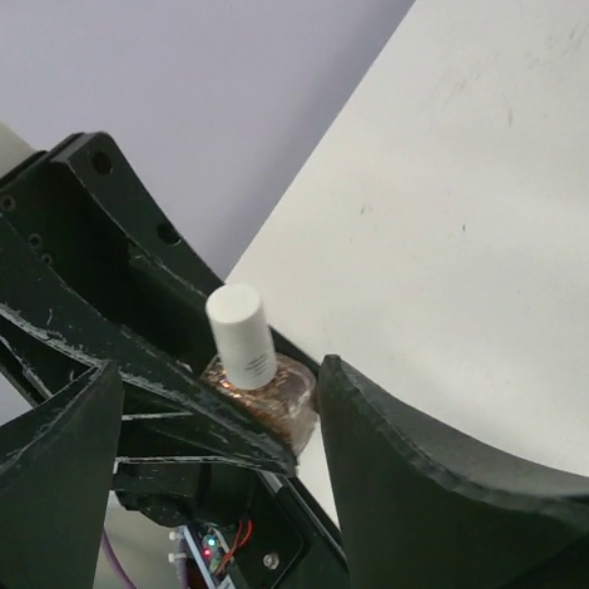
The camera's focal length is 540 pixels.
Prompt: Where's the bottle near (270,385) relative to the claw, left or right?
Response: Right, I think.

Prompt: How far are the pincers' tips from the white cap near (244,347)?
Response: The gap is 0.009 m.

